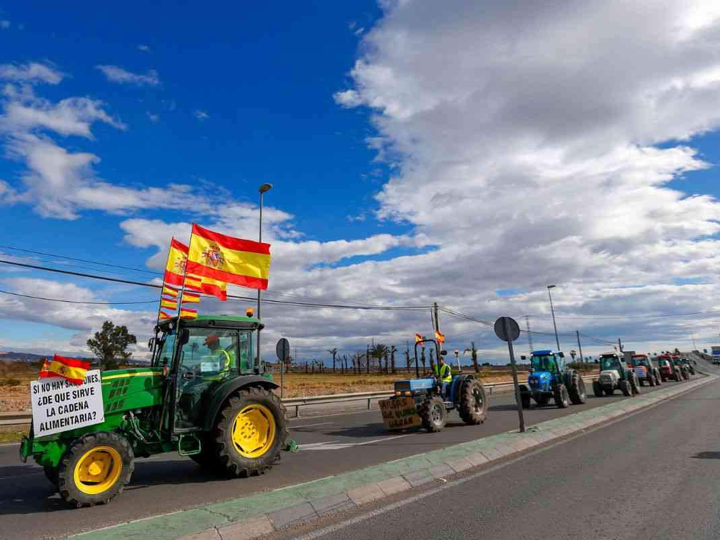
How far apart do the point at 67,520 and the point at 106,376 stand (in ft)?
5.71

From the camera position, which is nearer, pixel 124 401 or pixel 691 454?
pixel 124 401

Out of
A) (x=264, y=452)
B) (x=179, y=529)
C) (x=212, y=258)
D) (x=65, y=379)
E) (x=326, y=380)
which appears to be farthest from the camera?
(x=326, y=380)

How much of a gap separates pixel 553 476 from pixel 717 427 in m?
7.45

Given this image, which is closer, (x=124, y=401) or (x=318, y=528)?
(x=318, y=528)

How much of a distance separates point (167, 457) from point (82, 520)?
160 inches

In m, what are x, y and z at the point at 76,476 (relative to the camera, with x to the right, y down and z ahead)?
(-3.34, 2.44, 5.39)

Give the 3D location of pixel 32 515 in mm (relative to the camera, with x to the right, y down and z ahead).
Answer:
(-3731, 2792, 5187)

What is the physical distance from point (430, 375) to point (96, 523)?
32.6ft

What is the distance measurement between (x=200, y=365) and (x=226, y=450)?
4.35 feet

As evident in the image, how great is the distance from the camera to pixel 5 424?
39.4 ft

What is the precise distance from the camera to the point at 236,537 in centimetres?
430

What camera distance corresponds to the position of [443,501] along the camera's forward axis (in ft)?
17.9

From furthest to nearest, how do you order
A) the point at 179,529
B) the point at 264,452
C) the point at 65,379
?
the point at 264,452 → the point at 65,379 → the point at 179,529

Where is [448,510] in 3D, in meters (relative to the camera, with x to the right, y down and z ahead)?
(0.96, 2.63, 5.08)

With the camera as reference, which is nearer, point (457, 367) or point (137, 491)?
point (137, 491)

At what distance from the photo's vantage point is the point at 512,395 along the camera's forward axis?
1084 inches

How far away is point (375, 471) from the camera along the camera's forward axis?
6543mm

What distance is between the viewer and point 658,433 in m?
10.5

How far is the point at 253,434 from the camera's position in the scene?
23.4 feet

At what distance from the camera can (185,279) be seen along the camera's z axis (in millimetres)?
10609

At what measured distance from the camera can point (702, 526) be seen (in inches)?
175

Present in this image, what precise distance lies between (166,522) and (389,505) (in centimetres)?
238
